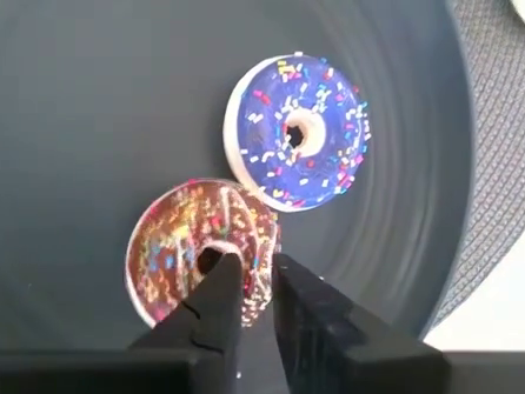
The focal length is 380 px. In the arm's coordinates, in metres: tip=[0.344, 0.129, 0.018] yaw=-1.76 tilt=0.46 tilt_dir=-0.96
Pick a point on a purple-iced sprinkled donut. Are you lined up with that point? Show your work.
Purple-iced sprinkled donut: at (297, 129)
Spot straight below the gripper: (262, 276)
Gap right in the picture ≈ 0.014 m
Gap up in the picture ≈ 0.043 m
Picture right, in the arm's axes = (cos(yaw), sin(yaw)) = (cos(-1.76), sin(-1.76)) = (-0.188, -0.982)
Picture up, in the arm's axes = (-sin(yaw), cos(yaw)) = (0.982, -0.188)
Move = gap right * picture right + gap up * picture up = 0.014 * (-0.188, -0.982) + 0.043 * (0.982, -0.188) = (0.040, -0.022) m
Goal = tip + move = (0.344, 0.129) + (0.040, -0.022) = (0.384, 0.107) m
Length of the move = sqrt(0.040^2 + (-0.022)^2) = 0.046 m
Lined up (within 0.02 m)? 0.046 >= 0.02, so no
